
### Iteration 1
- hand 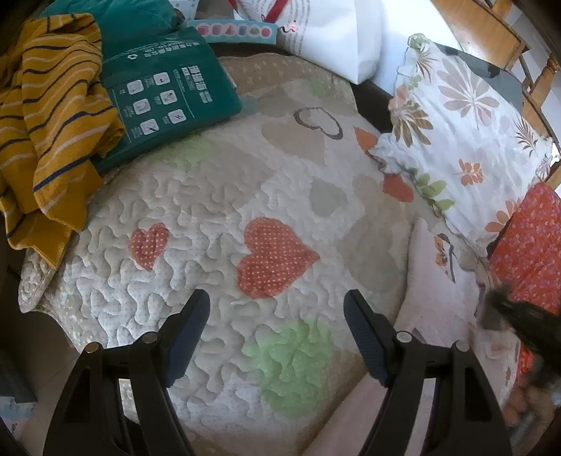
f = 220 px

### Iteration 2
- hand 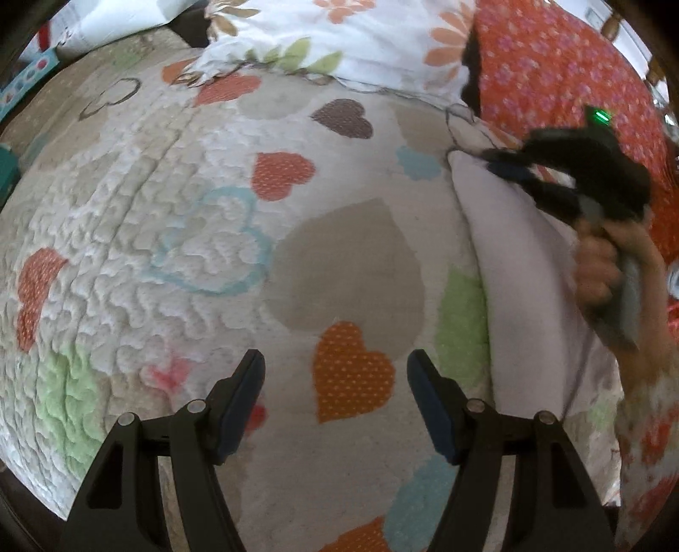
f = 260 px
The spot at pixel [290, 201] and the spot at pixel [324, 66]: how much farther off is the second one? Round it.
About 6 cm further away.
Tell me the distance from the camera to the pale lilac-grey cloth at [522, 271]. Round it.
It's 16 cm away.
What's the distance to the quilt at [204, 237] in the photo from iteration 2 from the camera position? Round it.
The camera is 17 cm from the quilt at [204, 237] in the photo from iteration 2.
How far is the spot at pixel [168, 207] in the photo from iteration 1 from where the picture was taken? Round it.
The spot at pixel [168, 207] in the photo from iteration 1 sits about 21 cm away.
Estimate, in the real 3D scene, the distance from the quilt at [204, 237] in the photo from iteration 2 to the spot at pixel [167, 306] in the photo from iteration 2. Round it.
Looks like 6 cm.
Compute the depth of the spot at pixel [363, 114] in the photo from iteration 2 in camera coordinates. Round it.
I'd estimate 27 cm.
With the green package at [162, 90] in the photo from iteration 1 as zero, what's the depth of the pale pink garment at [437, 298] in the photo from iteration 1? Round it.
7 cm behind.
